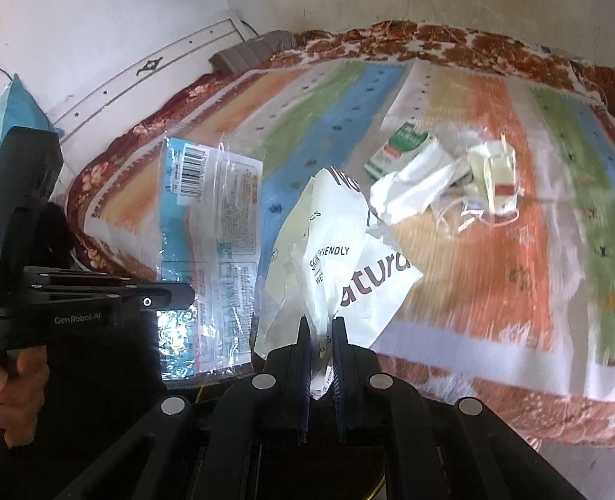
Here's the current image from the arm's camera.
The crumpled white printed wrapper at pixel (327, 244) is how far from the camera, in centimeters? 13.8 cm.
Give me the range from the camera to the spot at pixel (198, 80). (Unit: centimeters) It's about 107.4 cm away.
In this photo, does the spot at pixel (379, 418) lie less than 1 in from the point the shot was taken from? no
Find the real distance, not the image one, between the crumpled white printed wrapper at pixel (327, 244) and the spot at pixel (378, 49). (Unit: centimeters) Estimated: 107.1 cm.
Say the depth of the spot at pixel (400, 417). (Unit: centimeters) That's 6.2 cm.
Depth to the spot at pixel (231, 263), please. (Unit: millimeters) Estimated at 223 mm.
